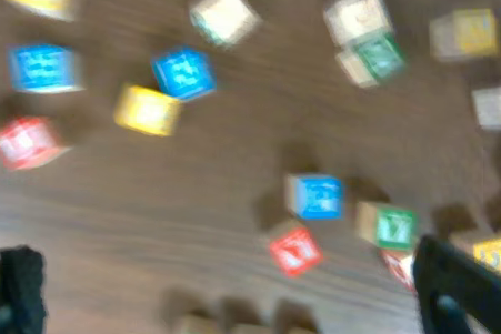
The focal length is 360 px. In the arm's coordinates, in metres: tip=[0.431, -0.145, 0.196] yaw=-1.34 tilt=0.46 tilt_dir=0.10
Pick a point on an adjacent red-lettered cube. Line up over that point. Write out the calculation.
Adjacent red-lettered cube: pixel (294, 249)
Spot straight below the gripper: (199, 177)
Offset right in the picture ≈ 0.073 m
Offset up in the picture ≈ -0.052 m
Picture right, in the arm's axes = (cos(yaw), sin(yaw)) = (cos(-1.34), sin(-1.34)) = (0.229, -0.973)
Picture up, in the arm's axes = (-sin(yaw), cos(yaw)) = (0.973, 0.229)
Move = offset right × picture right + offset up × picture up = 0.073 × (0.229, -0.973) + (-0.052) × (0.973, 0.229) = (-0.034, -0.083) m
Target = tip + move = (0.431, -0.145) + (-0.034, -0.083) = (0.397, -0.228) m
Distance to move = √((-0.034)² + (-0.083)²) = 0.090 m
Already lined up (within 0.02 m)? 0.090 ≥ 0.02, so no
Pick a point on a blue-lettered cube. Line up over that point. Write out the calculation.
Blue-lettered cube: pixel (183, 70)
Spot straight below the gripper: (199, 177)
Offset right in the picture ≈ -0.013 m
Offset up in the picture ≈ 0.083 m
Picture right, in the arm's axes = (cos(yaw), sin(yaw)) = (cos(-1.34), sin(-1.34)) = (0.229, -0.973)
Picture up, in the arm's axes = (-sin(yaw), cos(yaw)) = (0.973, 0.229)
Move = offset right × picture right + offset up × picture up = -0.013 × (0.229, -0.973) + 0.083 × (0.973, 0.229) = (0.078, 0.032) m
Target = tip + move = (0.431, -0.145) + (0.078, 0.032) = (0.509, -0.113) m
Distance to move = √(0.078² + 0.032²) = 0.084 m
Already lined up (within 0.02 m)? 0.084 ≥ 0.02, so no
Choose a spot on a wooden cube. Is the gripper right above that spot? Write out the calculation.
Wooden cube: pixel (386, 224)
Spot straight below the gripper: (199, 177)
Offset right in the picture ≈ 0.146 m
Offset up in the picture ≈ -0.034 m
Picture right, in the arm's axes = (cos(yaw), sin(yaw)) = (cos(-1.34), sin(-1.34)) = (0.229, -0.973)
Picture up, in the arm's axes = (-sin(yaw), cos(yaw)) = (0.973, 0.229)
Move = offset right × picture right + offset up × picture up = 0.146 × (0.229, -0.973) + (-0.034) × (0.973, 0.229) = (0.000, -0.150) m
Target = tip + move = (0.431, -0.145) + (0.000, -0.150) = (0.431, -0.295) m
Distance to move = √(0.000² + (-0.150)²) = 0.150 m
Lined up (within 0.02 m)? 0.150 ≥ 0.02, so no
